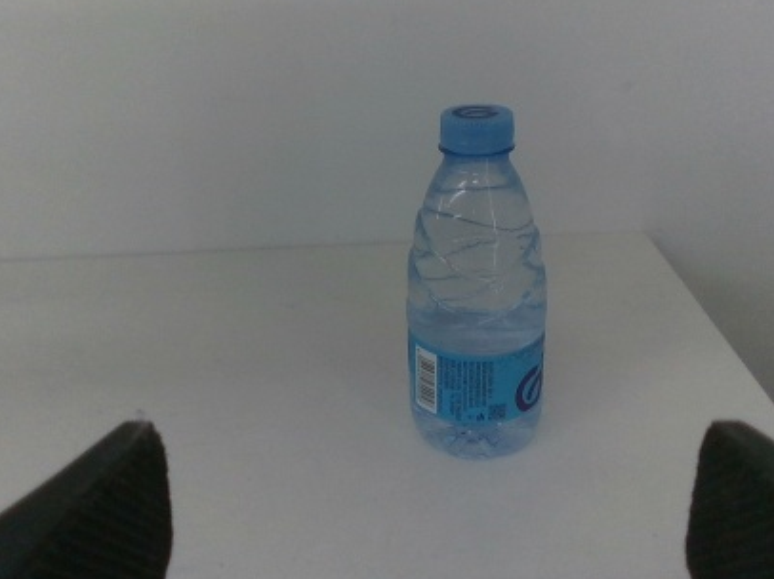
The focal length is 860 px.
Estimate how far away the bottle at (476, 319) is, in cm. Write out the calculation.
Physical span ≈ 17.0 cm
Edge pixels: (476, 105), (476, 458)
Span in the image = 458 - 105 = 353 px
Distance from the camera = focal length * physical span / span in the image = 860 * 17.0 / 353 = 41.4 cm
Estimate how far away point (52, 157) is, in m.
0.62
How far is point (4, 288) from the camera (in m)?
0.60
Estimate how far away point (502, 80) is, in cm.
60.4
